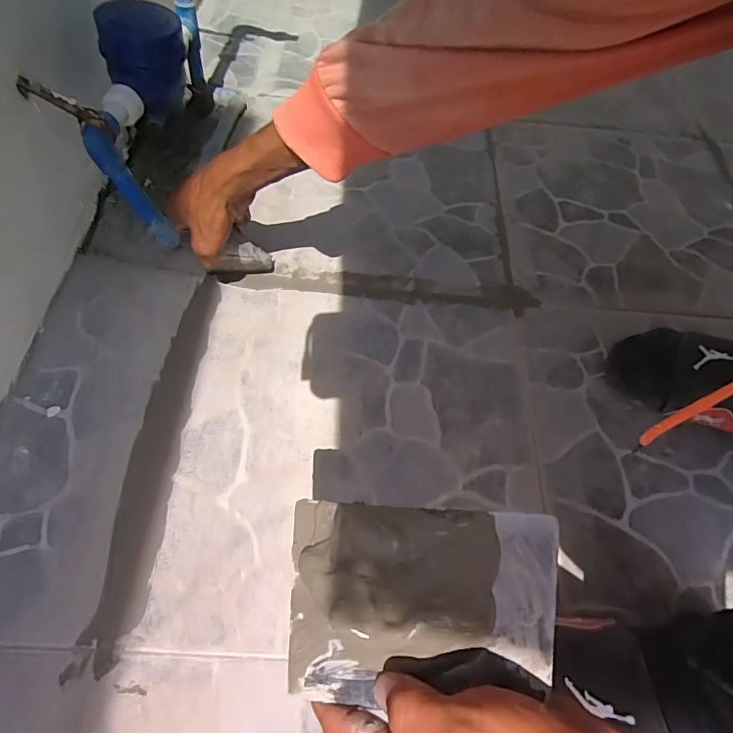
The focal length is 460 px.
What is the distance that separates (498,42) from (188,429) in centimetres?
42.3

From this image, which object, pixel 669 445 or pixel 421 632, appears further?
pixel 669 445

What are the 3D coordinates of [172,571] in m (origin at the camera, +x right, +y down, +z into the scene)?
(-0.175, 0.185, 0.413)

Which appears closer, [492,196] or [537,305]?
[537,305]

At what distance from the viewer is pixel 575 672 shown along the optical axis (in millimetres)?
342

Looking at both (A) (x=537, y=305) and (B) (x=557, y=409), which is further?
(A) (x=537, y=305)

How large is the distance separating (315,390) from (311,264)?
17.9 centimetres

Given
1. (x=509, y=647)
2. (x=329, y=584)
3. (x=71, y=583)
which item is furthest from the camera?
(x=71, y=583)

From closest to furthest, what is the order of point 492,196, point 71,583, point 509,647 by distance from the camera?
point 509,647 < point 71,583 < point 492,196

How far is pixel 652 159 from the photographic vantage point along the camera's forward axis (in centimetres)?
76.9

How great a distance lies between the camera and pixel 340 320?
0.559m

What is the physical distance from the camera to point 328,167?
1.199ft

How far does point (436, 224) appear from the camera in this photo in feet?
2.141

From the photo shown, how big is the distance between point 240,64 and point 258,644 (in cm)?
84.4

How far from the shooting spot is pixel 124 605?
399 mm

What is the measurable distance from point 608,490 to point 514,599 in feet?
1.032

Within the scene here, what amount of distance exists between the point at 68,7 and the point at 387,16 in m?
0.716

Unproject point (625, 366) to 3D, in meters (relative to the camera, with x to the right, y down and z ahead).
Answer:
(0.296, -0.001, 0.525)

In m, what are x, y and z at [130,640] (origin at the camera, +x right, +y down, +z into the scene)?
(-0.199, 0.231, 0.387)

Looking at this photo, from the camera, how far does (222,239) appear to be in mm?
448

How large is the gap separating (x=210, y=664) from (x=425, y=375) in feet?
1.129

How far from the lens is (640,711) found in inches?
12.74

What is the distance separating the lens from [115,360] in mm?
494
